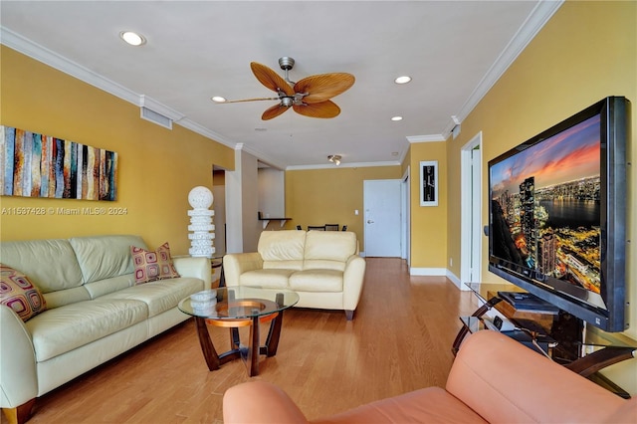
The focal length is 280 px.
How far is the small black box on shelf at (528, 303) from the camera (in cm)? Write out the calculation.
Edge pixels: (499, 297), (558, 308)
True size ≈ 35.4 cm
Size in pixels = √((558 − 499)² + (308 − 297)²) = 60 px
Depth = focal length × true size / size in pixels = 280 × 35.4 / 60 = 165.2 cm
